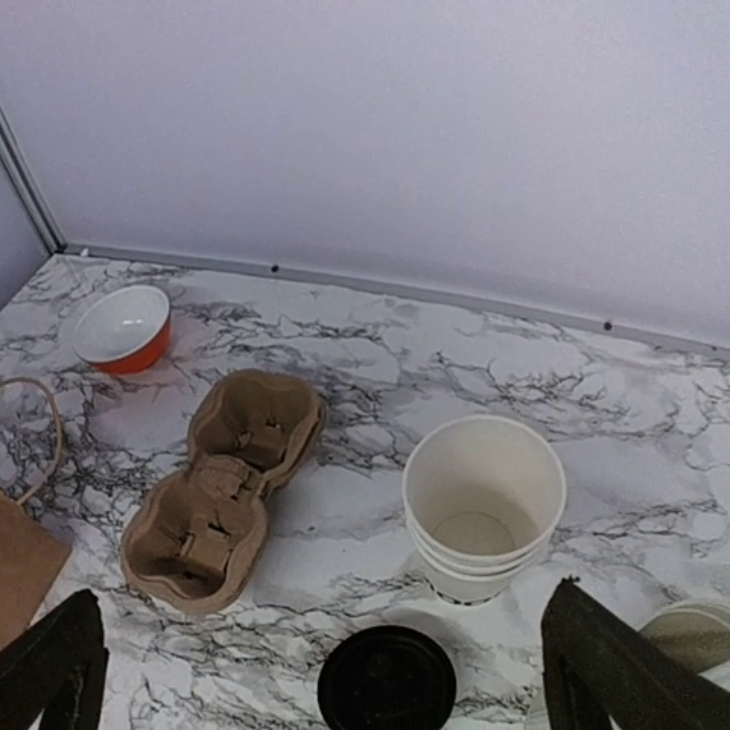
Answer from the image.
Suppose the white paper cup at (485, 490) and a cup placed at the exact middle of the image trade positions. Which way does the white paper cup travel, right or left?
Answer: left
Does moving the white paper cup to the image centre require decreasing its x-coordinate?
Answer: yes
